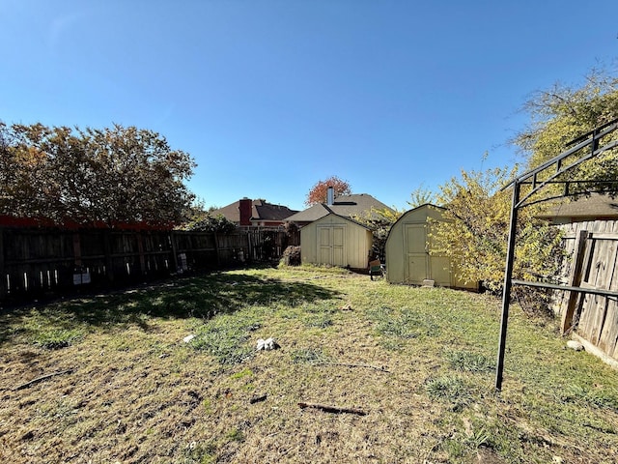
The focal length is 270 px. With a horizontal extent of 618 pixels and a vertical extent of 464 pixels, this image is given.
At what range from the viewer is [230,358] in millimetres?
3453

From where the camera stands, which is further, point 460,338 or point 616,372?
point 460,338

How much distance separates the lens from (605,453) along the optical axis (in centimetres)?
193

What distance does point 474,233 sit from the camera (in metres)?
6.47

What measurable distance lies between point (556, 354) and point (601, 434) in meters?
1.69

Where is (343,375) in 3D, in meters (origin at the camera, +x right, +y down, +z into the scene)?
(0.38, 1.61, 3.03)

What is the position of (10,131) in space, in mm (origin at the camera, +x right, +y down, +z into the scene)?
(-7113, -2379, 6438)

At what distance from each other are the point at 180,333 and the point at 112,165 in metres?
5.69

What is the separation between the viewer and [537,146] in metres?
9.09

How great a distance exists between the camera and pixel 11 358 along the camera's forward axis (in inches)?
136

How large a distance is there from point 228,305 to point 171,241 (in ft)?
19.2

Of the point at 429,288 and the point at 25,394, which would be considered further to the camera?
the point at 429,288

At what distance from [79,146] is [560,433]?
31.7ft

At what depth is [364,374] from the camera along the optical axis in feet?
10.0

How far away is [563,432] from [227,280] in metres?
8.31

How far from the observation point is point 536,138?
31.5 ft

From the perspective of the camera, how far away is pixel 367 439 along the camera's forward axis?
208 cm

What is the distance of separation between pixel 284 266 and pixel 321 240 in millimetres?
2186

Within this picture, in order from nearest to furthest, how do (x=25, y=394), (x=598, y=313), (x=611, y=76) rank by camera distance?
(x=25, y=394) < (x=598, y=313) < (x=611, y=76)

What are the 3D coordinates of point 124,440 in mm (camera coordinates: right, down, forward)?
(-1422, 1600, 2080)

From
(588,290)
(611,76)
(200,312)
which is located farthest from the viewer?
(611,76)

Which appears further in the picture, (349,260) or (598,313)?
(349,260)

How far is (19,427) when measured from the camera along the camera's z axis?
7.29 feet
